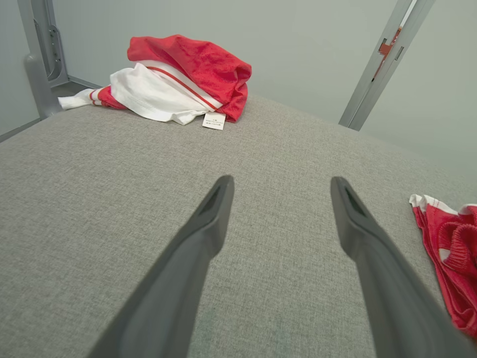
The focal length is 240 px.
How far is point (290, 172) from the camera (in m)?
0.278
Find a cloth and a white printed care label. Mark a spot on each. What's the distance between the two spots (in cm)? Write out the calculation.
Cloth: pixel (185, 80), depth ~ 30.7 cm
White printed care label: pixel (213, 118), depth ~ 31.5 cm
Gap across the image ~ 5.8 cm
Depth gap = 31.5 - 30.7 = 0.8 cm
Total distance = sqrt(gap across the image**2 + depth gap**2) = sqrt(5.8**2 + 0.8**2) = 5.9 cm
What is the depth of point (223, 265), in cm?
18.1
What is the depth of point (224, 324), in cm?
15.6
